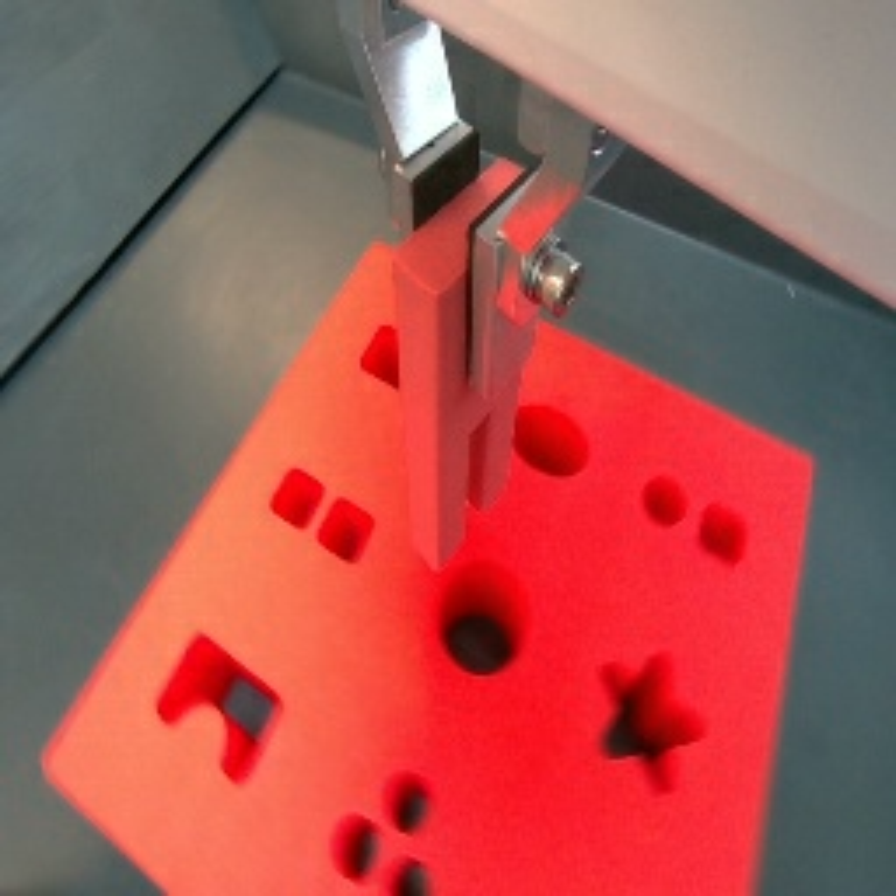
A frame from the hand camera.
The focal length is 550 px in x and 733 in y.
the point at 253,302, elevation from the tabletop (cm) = 0
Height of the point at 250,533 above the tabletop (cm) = 5
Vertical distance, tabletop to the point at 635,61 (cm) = 22
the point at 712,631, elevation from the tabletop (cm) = 5
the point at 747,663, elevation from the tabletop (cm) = 5
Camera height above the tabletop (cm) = 26
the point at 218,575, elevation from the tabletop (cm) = 5
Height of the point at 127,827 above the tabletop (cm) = 5
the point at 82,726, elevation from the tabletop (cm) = 5
